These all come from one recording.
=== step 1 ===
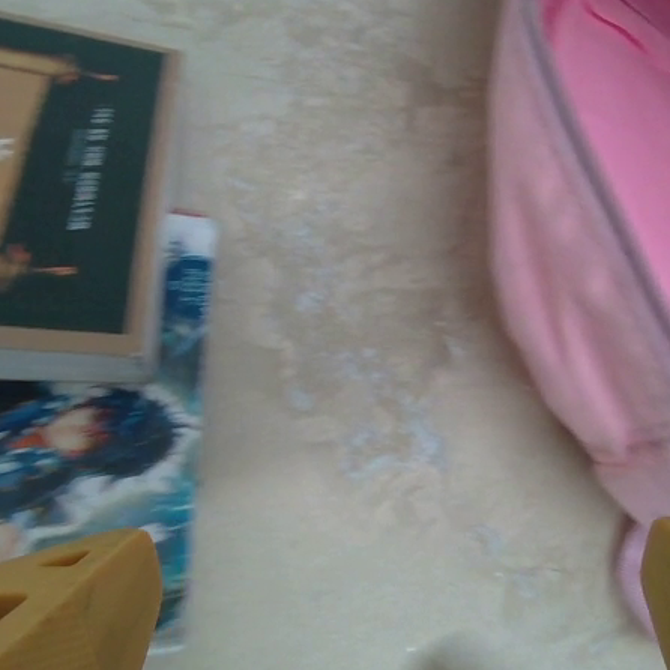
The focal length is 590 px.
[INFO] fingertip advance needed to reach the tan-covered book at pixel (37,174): 12 cm.
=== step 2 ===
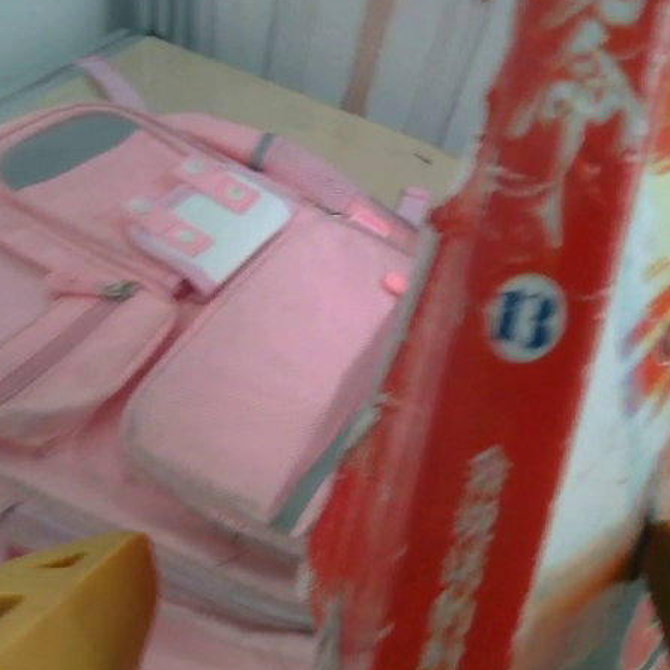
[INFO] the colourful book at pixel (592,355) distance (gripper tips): 5 cm.
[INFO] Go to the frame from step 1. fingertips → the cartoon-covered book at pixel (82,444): 11 cm.
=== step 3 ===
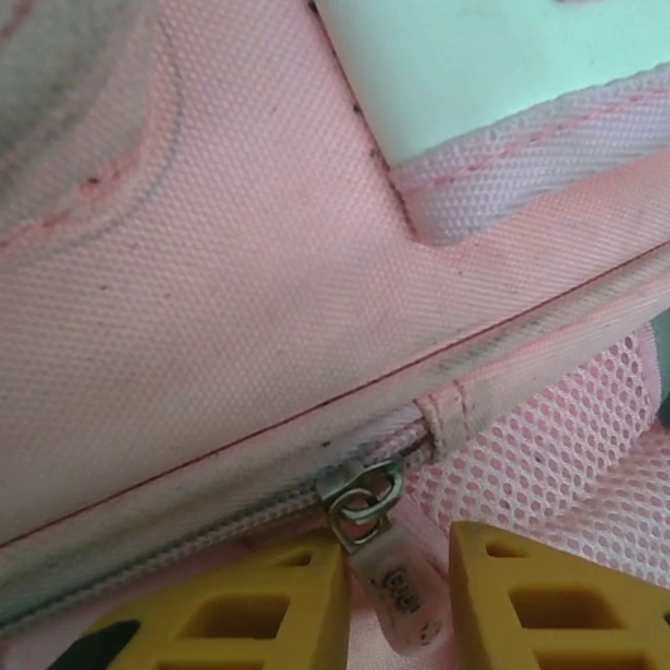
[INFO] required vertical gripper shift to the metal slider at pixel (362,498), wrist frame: 2 cm up.
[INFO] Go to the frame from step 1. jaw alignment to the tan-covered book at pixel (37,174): 11 cm left, 4 cm up.
